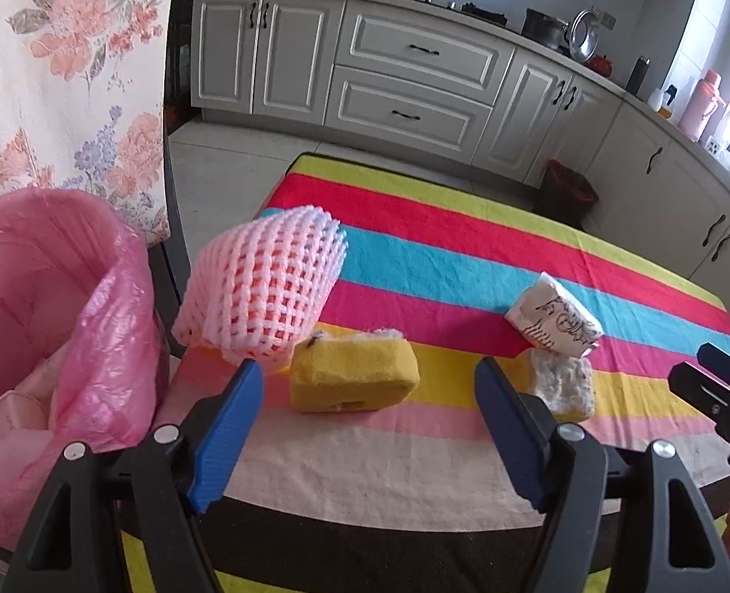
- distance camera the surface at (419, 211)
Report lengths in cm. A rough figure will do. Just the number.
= 35
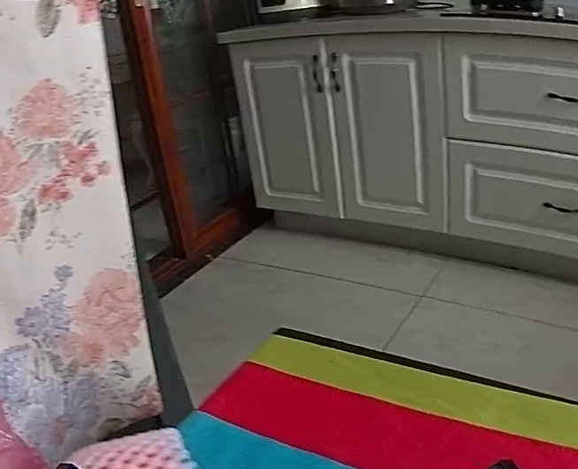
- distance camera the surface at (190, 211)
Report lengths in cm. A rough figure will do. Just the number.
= 202
